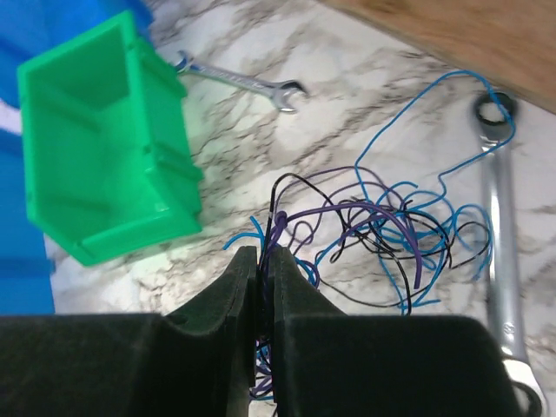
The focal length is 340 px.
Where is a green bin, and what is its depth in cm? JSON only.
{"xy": [113, 177], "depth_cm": 34.3}
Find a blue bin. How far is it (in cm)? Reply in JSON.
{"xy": [33, 25], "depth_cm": 38.8}
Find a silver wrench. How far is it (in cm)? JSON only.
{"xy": [276, 91], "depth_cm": 30.5}
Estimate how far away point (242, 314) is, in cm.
8.6
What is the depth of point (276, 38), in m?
0.317
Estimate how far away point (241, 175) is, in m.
0.306
